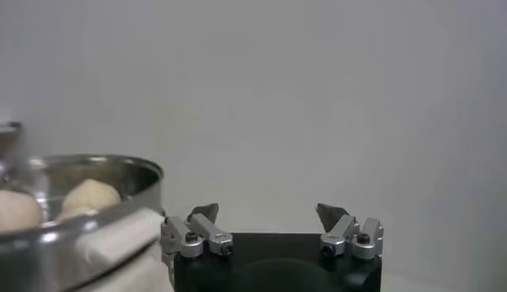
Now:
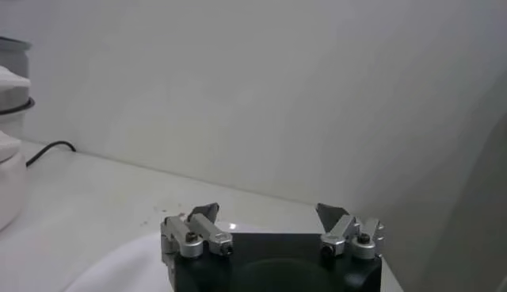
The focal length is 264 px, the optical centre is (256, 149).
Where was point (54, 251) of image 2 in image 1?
out of view
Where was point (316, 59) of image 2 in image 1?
[432, 135]
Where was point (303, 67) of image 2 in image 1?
[417, 145]
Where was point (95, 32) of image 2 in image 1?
[206, 132]
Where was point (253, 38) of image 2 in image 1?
[355, 122]
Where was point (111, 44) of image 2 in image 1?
[219, 141]
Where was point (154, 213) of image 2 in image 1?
out of view
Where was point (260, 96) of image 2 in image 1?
[368, 178]
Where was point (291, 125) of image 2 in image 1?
[409, 208]
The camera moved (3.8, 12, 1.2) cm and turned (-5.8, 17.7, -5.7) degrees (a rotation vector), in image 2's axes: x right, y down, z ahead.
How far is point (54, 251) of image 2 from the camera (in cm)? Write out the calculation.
Match in image 1: out of view, so can't triangulate
Estimated depth ≈ 29.9 cm
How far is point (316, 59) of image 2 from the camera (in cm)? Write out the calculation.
Match in image 1: (432, 135)
Lens distortion: small
With the camera's turn undone = (432, 135) rotated by (5.8, -17.7, 5.7) degrees = (334, 123)
Parallax in y = 123 − 59 = 64 px
Pixels from centre = 123 − 149 = -26 px
Depth = (focal length × move down − pixels from centre × move ahead) / parallax = (264 × 12 − (-26) × 1.2) / 64 = (3168 − (-31.2)) / 64 = 3199.2 / 64 = 50.0 cm
